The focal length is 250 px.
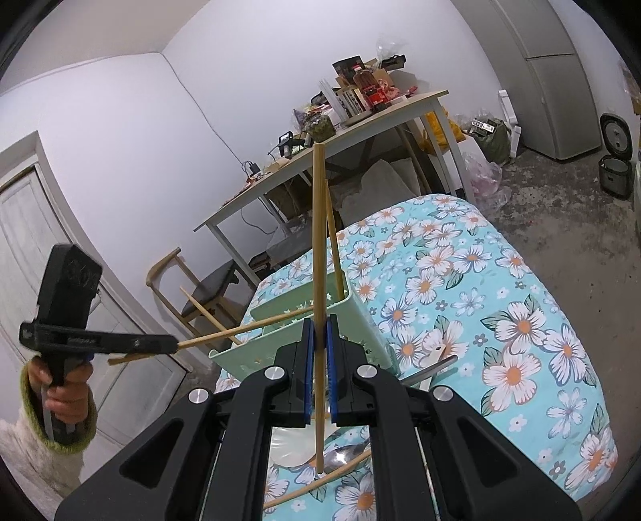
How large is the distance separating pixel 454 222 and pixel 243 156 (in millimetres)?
2304

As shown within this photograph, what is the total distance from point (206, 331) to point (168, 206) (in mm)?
931

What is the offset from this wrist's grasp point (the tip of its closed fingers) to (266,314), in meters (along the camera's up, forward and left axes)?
(-0.026, 0.175, 0.066)

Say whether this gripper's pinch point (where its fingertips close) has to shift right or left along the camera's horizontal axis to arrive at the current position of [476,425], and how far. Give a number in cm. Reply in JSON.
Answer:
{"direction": "right", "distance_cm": 4.6}

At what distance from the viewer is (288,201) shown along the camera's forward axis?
175.0 cm

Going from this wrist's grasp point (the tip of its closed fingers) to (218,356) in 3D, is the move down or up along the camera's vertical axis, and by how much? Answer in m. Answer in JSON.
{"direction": "down", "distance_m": 0.068}

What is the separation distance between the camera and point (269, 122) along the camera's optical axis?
1.97m

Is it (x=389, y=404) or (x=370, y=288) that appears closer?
(x=389, y=404)

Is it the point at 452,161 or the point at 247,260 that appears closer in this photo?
the point at 452,161

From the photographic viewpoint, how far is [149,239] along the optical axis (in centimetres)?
134.3

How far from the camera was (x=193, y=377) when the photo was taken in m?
1.46

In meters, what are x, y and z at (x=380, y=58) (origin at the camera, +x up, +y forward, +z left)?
(1.444, 1.229, -0.441)

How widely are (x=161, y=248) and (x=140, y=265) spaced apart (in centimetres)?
20.5

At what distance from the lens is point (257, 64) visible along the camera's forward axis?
1620 millimetres

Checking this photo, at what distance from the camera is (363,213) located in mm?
1310

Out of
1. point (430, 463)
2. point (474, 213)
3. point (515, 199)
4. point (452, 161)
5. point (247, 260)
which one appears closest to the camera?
point (430, 463)

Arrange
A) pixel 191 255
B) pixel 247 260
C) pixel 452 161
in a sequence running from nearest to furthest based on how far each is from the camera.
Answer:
pixel 452 161, pixel 191 255, pixel 247 260

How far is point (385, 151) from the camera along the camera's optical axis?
1.61m

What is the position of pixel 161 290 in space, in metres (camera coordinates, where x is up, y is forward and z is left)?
(-0.159, 1.324, 0.980)

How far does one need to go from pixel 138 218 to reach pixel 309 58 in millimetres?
1817

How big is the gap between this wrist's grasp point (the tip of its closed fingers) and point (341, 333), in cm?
11.0

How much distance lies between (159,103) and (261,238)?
5.566ft

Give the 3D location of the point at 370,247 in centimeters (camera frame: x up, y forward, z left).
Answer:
(4.0, 53.6, -11.7)

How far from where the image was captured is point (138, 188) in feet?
4.33

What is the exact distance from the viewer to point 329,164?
175.8cm

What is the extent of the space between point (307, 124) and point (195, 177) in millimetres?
1222

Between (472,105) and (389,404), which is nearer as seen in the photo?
(389,404)
